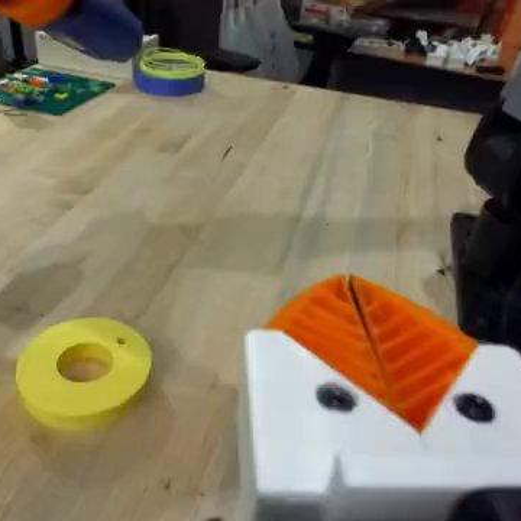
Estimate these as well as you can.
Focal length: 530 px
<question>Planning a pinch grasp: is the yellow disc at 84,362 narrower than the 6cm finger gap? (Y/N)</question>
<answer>N</answer>
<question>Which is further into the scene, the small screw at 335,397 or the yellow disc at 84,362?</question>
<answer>the yellow disc</answer>
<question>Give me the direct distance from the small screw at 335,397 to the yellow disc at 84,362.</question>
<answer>0.285m</answer>
